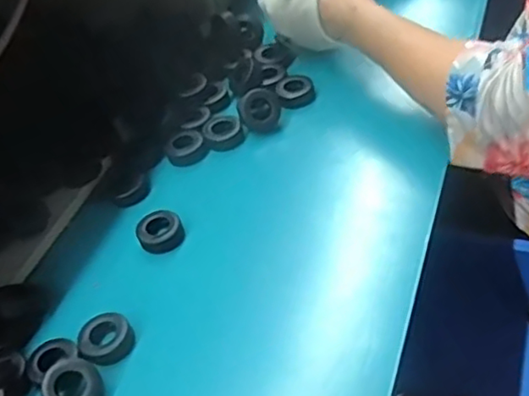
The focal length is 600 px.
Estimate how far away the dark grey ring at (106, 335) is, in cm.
43.6
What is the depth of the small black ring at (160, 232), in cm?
49.3
